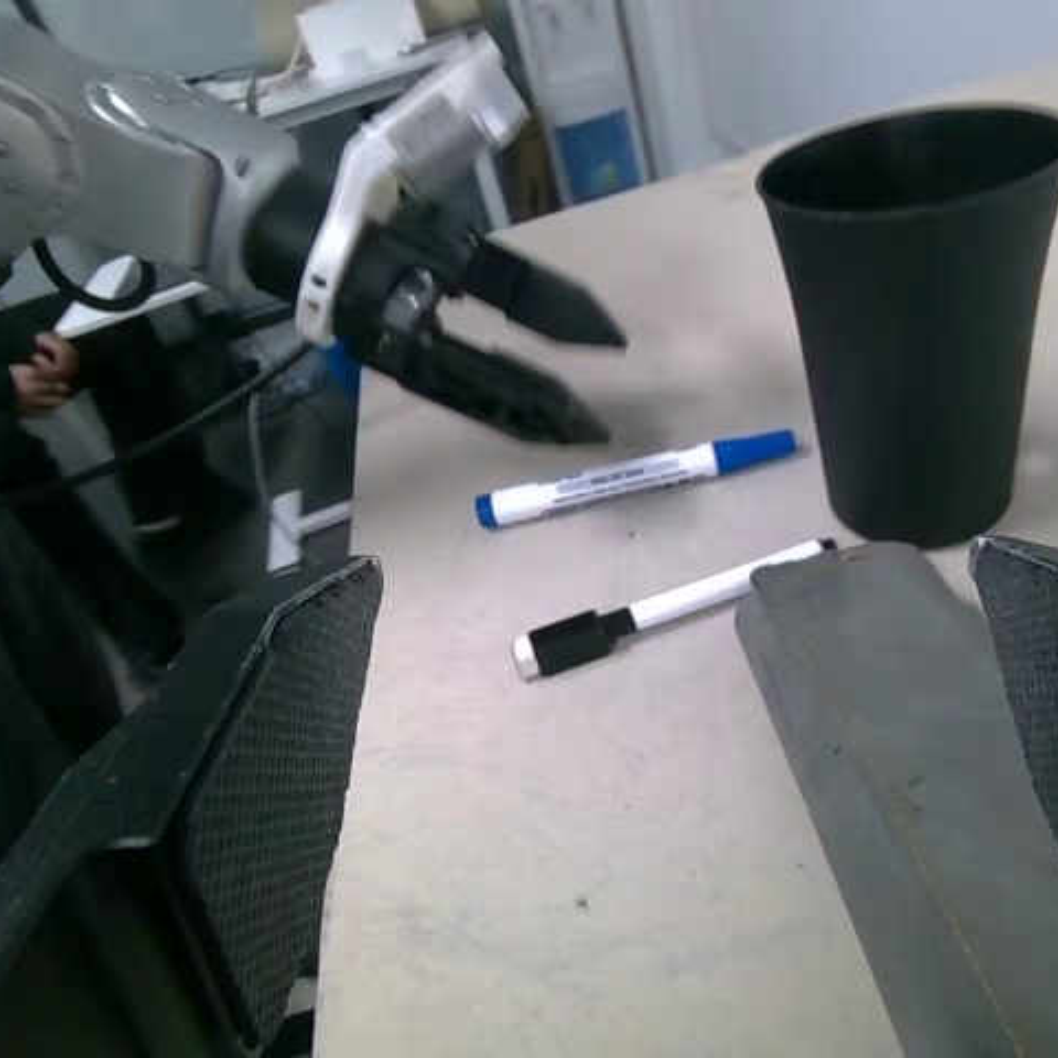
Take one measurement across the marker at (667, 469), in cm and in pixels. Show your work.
Physical size ~ 12.7 cm
Endpoints: (476, 514), (794, 440)
Size in the image = sqrt((794 - 476)**2 + (514 - 440)**2) = 326 px
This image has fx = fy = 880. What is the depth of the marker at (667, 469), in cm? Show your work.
Distance = focal length * physical size / size in the image = 880 * 12.7 / 326 = 34.3 cm
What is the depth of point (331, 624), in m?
0.09
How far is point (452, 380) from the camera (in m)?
0.32
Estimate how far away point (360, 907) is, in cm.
23.1
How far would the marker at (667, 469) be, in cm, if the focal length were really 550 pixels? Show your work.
Distance = focal length * physical size / size in the image = 550 * 12.7 / 326 = 21.4 cm
